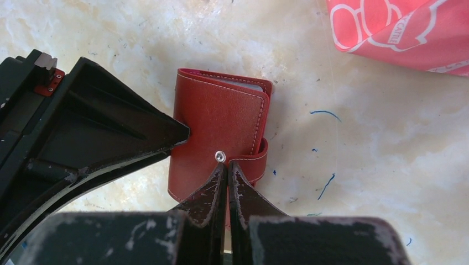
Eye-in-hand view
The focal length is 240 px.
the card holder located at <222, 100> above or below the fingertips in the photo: above
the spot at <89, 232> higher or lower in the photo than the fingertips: lower
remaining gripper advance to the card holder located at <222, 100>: 3.8 centimetres
